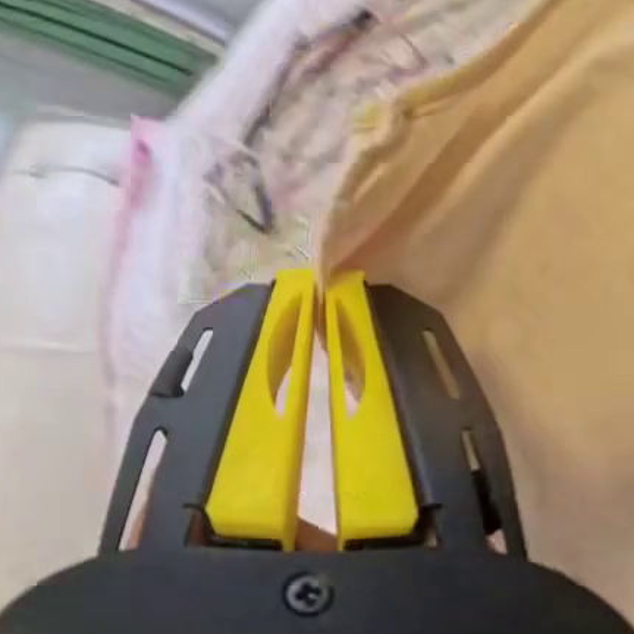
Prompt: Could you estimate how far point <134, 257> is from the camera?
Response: 104.1 cm

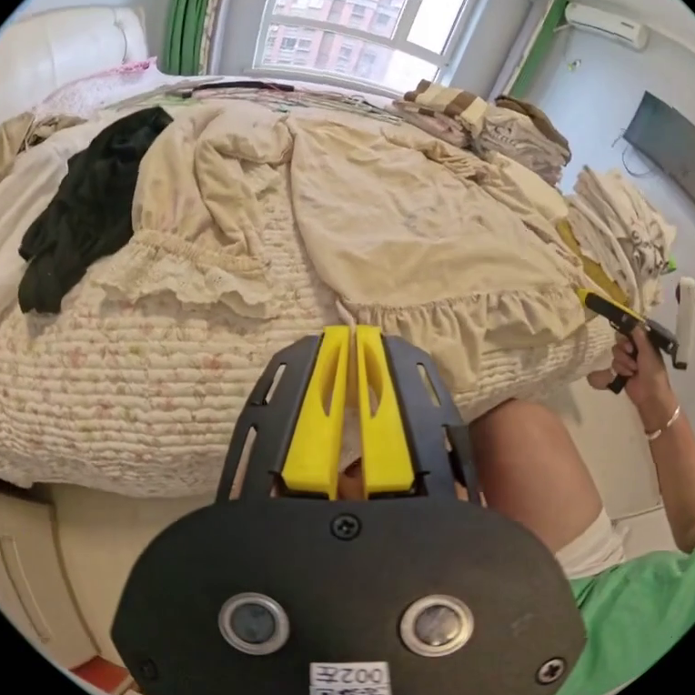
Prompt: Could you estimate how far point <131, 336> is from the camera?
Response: 14.6 cm

